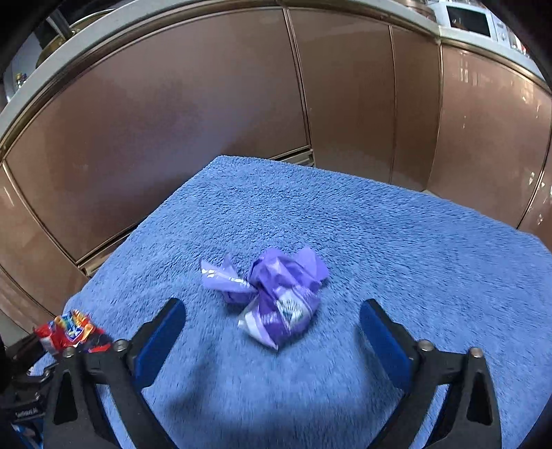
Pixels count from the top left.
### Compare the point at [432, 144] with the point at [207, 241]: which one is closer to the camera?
the point at [207, 241]

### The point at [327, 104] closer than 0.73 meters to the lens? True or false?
true

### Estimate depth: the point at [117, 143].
0.246 meters

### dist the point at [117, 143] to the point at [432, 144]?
0.930 meters

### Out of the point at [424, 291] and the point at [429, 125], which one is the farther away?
the point at [429, 125]

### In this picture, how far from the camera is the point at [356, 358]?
0.111 meters

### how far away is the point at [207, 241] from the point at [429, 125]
0.776 meters

